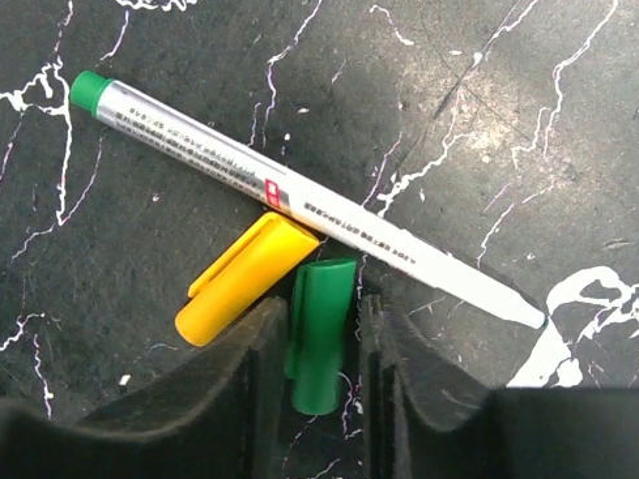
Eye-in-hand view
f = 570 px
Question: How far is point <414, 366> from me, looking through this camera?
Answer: Around 0.092 meters.

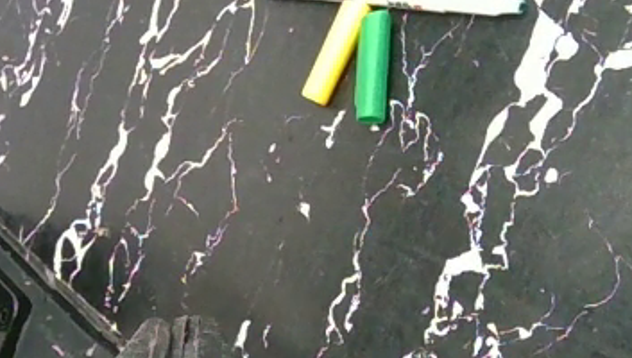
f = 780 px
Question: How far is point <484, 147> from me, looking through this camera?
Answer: Around 0.278 meters.

